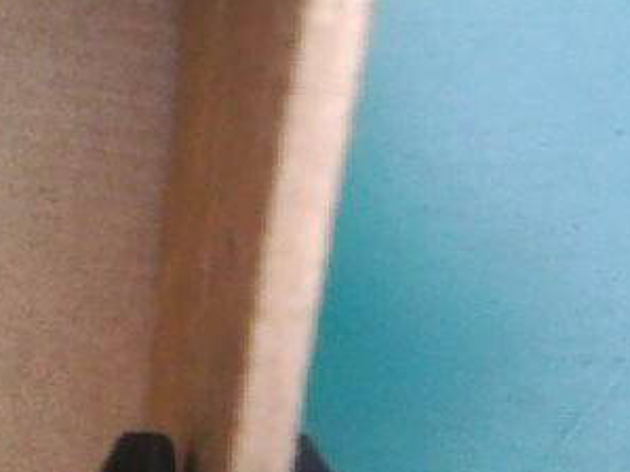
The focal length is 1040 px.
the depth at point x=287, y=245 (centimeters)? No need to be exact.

It's about 8 centimeters away.

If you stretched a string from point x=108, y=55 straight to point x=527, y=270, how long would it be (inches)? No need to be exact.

Around 3 inches.

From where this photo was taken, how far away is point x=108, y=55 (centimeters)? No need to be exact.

About 17 centimeters.

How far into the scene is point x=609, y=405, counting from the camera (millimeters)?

Somewhere near 186 millimeters.

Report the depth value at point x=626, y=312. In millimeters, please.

Close to 184 millimeters.

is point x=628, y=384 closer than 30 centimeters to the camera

Yep

